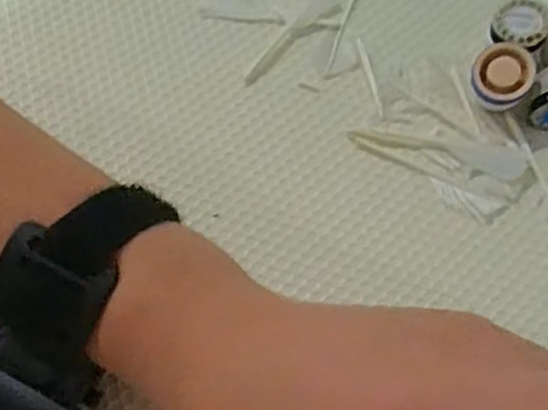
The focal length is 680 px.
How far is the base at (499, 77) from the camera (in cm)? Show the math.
Endpoints: (503, 43), (503, 111)
Physical span: about 3.2 cm
Span in the image = 111 - 43 = 68 px
Distance = focal length * physical span / span in the image = 680 * 3.2 / 68 = 32.0 cm
